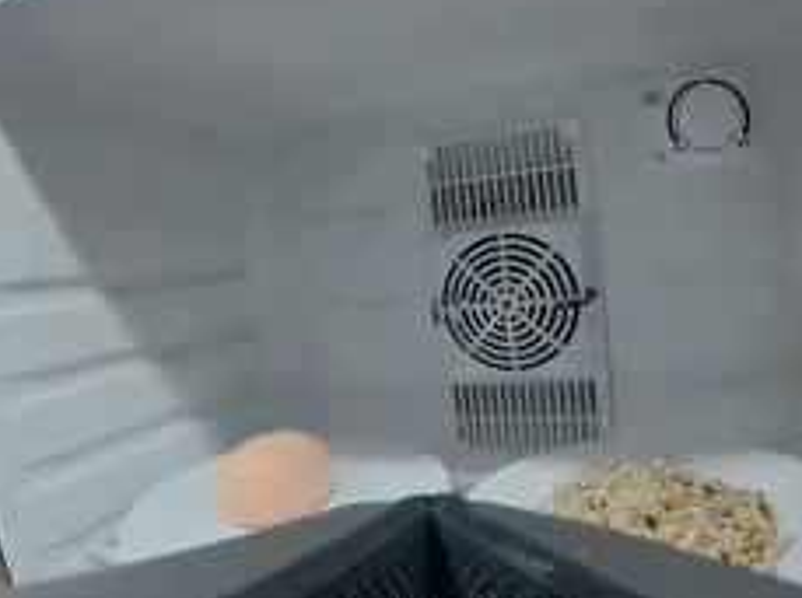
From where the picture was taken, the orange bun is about 0.220 meters away.
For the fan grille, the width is 0.080 meters.
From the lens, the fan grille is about 0.302 meters away.
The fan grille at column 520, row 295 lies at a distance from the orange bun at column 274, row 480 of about 0.164 meters.
